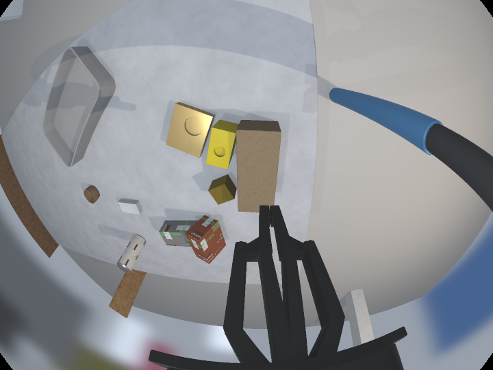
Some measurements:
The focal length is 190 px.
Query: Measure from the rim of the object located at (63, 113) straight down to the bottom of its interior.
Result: 4.8 cm
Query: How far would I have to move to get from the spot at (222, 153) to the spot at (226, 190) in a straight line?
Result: 8.6 cm
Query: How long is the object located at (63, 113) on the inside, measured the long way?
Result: 29.0 cm
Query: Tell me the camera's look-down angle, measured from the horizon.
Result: 57 deg
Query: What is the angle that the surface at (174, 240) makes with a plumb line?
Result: 90 deg
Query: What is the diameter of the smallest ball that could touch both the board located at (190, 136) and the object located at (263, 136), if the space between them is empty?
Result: 4.9 cm
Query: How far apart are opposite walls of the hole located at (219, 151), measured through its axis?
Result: 2.0 cm
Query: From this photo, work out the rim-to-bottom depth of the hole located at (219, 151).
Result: 0.5 cm
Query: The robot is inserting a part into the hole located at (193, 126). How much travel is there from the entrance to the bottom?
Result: 0.5 cm
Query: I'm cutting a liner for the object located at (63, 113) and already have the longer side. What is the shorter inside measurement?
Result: 17.4 cm
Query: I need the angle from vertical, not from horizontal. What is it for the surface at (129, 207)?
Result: 90 deg
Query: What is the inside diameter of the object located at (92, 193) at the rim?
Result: 4.8 cm
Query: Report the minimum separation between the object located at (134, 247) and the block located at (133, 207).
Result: 11.6 cm
